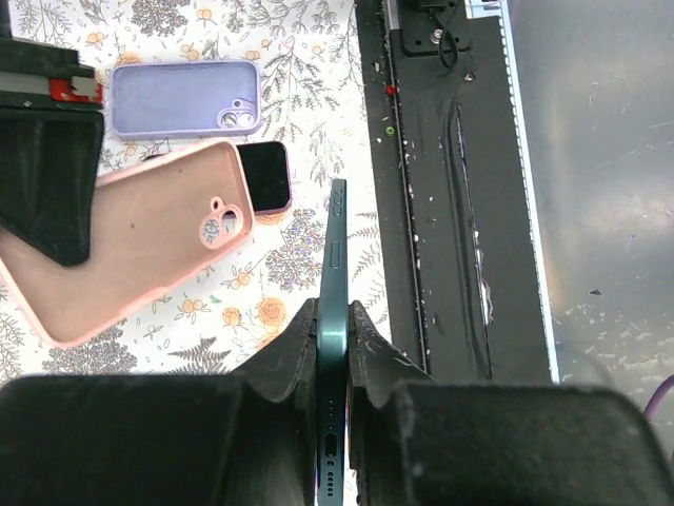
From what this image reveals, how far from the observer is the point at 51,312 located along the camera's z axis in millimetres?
216

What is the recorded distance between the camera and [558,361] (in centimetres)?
40.6

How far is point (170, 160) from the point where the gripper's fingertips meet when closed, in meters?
0.167

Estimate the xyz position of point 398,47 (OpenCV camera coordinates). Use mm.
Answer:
(64, -221, 433)

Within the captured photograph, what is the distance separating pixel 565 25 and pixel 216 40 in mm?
374

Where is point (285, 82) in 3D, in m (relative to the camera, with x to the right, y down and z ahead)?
(-0.055, -0.182, 0.427)

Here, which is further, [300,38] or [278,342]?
[300,38]

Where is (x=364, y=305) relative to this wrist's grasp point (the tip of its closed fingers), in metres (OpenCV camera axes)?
(0.028, 0.029, 0.260)

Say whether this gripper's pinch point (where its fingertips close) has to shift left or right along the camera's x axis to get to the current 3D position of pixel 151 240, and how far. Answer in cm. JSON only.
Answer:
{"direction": "left", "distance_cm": 11.4}

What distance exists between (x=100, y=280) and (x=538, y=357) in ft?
1.266

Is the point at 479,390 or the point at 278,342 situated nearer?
the point at 479,390

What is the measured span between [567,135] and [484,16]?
0.507 ft

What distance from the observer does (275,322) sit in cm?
40.5

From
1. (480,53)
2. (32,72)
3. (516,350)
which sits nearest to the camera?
(32,72)

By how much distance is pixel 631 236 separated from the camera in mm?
419

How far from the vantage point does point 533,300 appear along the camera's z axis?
41.0 cm

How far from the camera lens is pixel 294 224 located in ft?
1.360

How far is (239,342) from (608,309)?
37.2cm

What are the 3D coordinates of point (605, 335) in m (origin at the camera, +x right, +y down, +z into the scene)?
(0.269, 0.079, 0.410)

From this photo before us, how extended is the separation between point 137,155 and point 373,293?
0.911ft

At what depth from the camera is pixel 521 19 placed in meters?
0.439

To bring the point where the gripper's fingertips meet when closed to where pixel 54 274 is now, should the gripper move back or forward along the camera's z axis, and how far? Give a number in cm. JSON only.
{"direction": "forward", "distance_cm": 6.7}

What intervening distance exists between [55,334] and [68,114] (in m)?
0.119

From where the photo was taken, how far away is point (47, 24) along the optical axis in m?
0.426

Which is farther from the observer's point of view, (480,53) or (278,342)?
(480,53)

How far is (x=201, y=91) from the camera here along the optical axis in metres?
0.420

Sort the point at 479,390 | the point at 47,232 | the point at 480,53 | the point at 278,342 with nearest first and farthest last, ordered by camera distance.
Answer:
the point at 479,390, the point at 278,342, the point at 47,232, the point at 480,53
